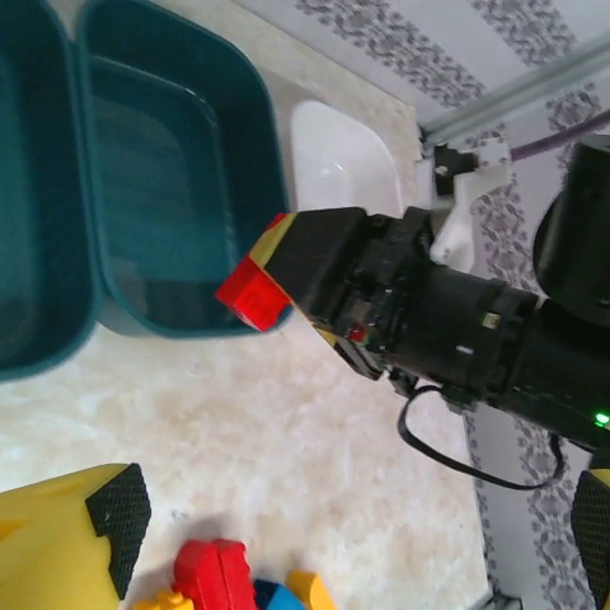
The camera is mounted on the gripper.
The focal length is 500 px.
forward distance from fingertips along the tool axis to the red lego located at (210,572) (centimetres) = 15.8
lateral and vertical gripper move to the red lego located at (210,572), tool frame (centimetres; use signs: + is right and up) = [-10.3, -24.2]
